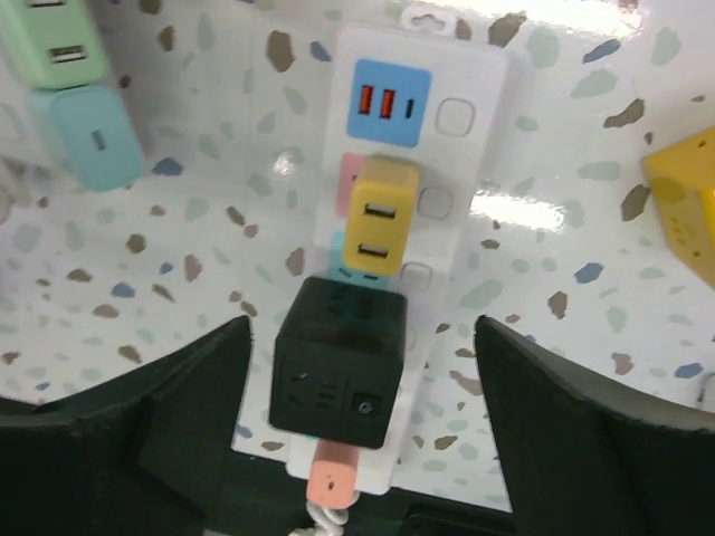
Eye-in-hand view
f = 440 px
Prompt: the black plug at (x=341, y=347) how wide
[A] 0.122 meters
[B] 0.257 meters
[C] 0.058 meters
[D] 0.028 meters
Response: [C] 0.058 meters

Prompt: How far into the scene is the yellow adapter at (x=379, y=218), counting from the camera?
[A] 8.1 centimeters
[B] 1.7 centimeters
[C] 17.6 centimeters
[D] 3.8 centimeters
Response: [C] 17.6 centimeters

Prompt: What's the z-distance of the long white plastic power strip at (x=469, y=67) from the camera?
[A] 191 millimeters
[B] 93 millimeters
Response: [A] 191 millimeters

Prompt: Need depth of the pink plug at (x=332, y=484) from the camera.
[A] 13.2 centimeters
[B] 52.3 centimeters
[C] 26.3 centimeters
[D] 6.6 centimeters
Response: [C] 26.3 centimeters

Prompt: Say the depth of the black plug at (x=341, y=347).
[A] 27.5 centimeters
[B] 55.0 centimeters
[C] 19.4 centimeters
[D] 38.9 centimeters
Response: [C] 19.4 centimeters

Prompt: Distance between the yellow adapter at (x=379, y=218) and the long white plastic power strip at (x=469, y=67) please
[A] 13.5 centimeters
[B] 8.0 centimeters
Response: [B] 8.0 centimeters

